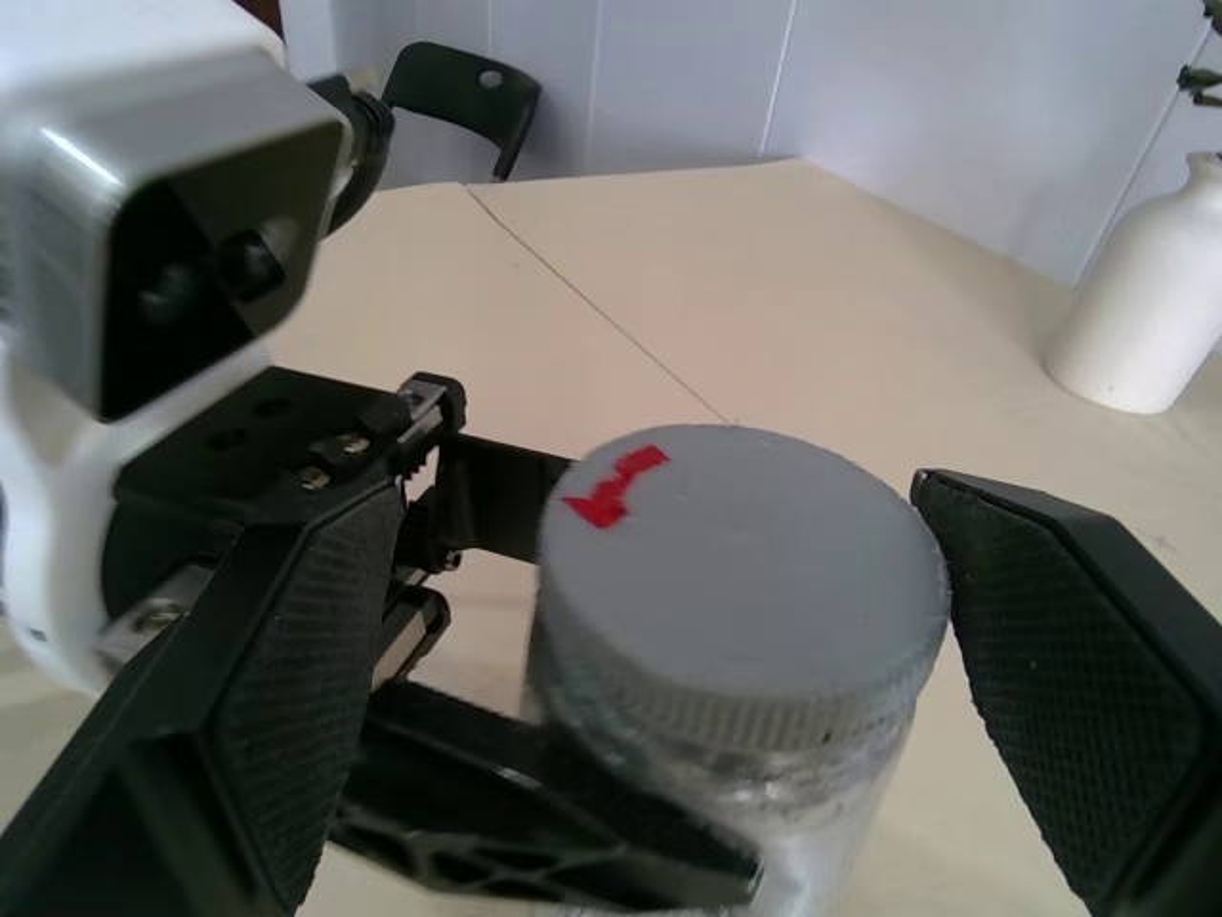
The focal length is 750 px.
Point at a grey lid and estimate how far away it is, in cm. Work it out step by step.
Location: (760, 602)
Edge pixels: (541, 588), (946, 588)
Size in the image = 946 - 541 = 405 px
True size ≈ 4.5 cm
Distance = focal length × true size / size in the image = 750 × 4.5 / 405 = 8.3 cm
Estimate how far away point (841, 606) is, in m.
0.080
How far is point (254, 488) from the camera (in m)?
0.105
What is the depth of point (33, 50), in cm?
7.4
